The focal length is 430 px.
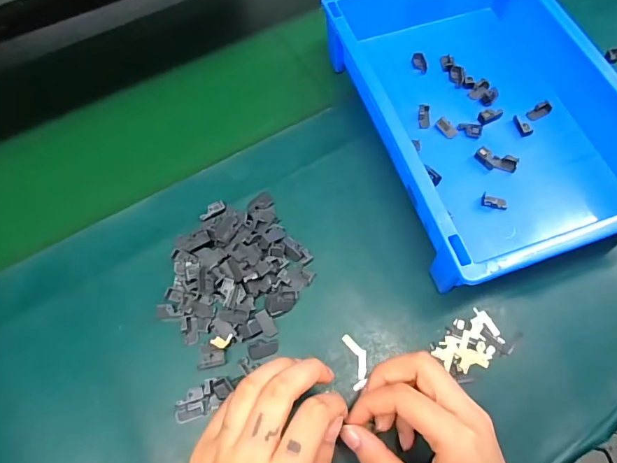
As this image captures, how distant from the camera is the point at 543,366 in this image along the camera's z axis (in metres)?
0.32

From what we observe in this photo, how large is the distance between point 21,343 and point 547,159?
1.523 ft

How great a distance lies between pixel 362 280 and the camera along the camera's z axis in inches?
13.97

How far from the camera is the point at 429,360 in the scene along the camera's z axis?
0.28 metres

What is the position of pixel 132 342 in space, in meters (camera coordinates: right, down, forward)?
(-0.137, 0.087, 0.350)

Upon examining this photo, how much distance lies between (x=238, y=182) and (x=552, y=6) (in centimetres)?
33.9

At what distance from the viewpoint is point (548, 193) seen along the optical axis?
36.6 centimetres

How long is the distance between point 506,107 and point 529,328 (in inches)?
8.44

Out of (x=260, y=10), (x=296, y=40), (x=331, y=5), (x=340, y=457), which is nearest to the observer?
(x=340, y=457)

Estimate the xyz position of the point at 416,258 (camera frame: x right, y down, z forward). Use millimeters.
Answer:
(92, 23, 360)

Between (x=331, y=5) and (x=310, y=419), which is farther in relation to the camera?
(x=331, y=5)

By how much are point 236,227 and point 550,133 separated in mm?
299

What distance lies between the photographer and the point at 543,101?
0.40 meters

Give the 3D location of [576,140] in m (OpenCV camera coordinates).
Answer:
(0.248, -0.084, 0.380)

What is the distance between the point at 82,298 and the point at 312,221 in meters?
0.20

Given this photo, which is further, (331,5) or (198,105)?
(198,105)

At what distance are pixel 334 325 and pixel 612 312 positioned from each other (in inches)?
8.97

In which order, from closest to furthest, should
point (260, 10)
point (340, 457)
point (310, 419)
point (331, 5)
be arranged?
point (310, 419), point (340, 457), point (331, 5), point (260, 10)

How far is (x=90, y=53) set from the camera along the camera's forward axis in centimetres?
52.8

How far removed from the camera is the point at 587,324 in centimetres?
33.5

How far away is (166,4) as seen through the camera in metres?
0.54

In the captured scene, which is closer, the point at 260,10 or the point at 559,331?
the point at 559,331

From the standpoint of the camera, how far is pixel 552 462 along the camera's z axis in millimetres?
299
